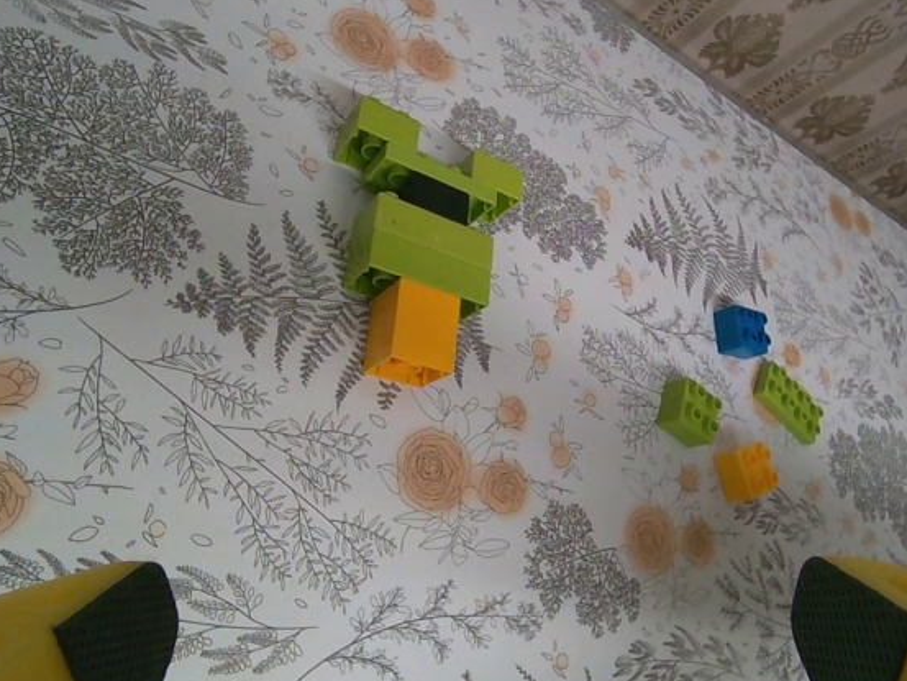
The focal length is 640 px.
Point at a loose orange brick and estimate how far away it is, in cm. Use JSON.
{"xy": [745, 471], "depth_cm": 40.5}
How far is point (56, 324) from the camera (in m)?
0.24
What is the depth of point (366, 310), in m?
0.31
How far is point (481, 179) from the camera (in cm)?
33.0
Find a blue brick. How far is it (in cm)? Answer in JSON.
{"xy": [742, 330], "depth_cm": 44.4}
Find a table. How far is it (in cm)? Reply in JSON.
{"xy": [186, 502], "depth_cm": 24.5}
